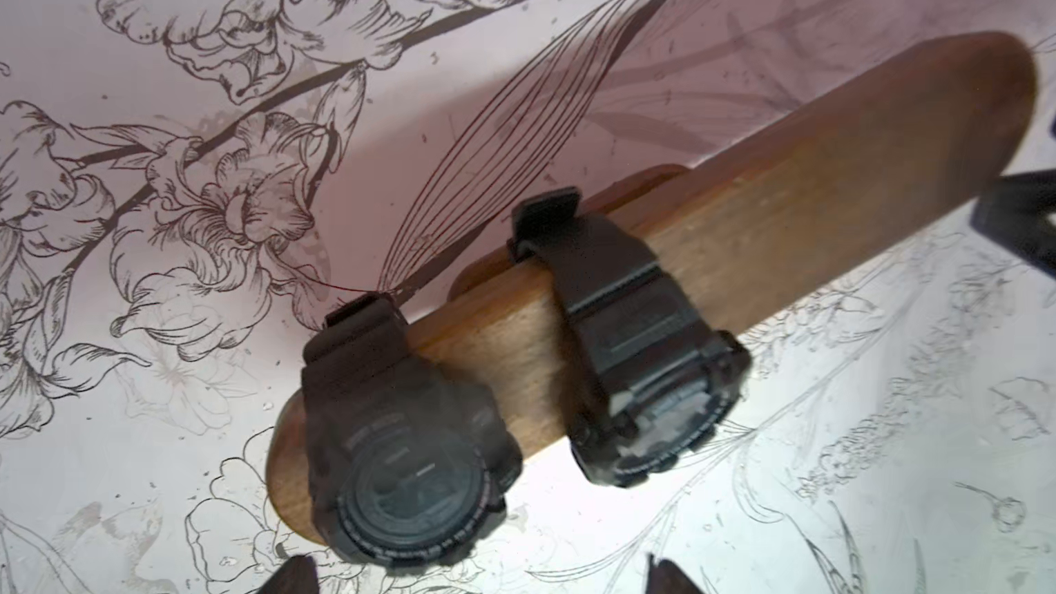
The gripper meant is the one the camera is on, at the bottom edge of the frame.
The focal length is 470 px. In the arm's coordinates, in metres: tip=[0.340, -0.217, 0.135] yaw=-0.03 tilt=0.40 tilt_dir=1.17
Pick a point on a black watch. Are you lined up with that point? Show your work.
Black watch: pixel (409, 461)
Spot straight below the gripper: (473, 535)
Gap right in the image: about -0.016 m
Gap up in the image: about 0.020 m
Image right, in the arm's axes = (cos(yaw), sin(yaw)) = (cos(-0.03), sin(-0.03)) = (1.000, -0.030)
Image up, in the arm's axes = (-sin(yaw), cos(yaw)) = (0.030, 1.000)
Move = gap right * image right + gap up * image up = -0.016 * (1.000, -0.030) + 0.020 * (0.030, 1.000) = (-0.015, 0.020) m
New position = tip + move = (0.340, -0.217) + (-0.015, 0.020) = (0.325, -0.197) m
Distance to move = sqrt((-0.015)^2 + 0.020^2) = 0.025 m
Lined up (within 0.02 m)? 0.025 >= 0.02, so no
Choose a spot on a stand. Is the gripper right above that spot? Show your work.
Stand: pixel (777, 224)
Spot straight below the gripper: (473, 535)
Gap right in the image: about 0.090 m
Gap up in the image: about 0.072 m
Image right, in the arm's axes = (cos(yaw), sin(yaw)) = (cos(-0.03), sin(-0.03)) = (1.000, -0.030)
Image up, in the arm's axes = (-sin(yaw), cos(yaw)) = (0.030, 1.000)
Move = gap right * image right + gap up * image up = 0.090 * (1.000, -0.030) + 0.072 * (0.030, 1.000) = (0.092, 0.069) m
New position = tip + move = (0.340, -0.217) + (0.092, 0.069) = (0.432, -0.148) m
Distance to move = sqrt(0.092^2 + 0.069^2) = 0.115 m
Lined up (within 0.02 m)? 0.115 >= 0.02, so no
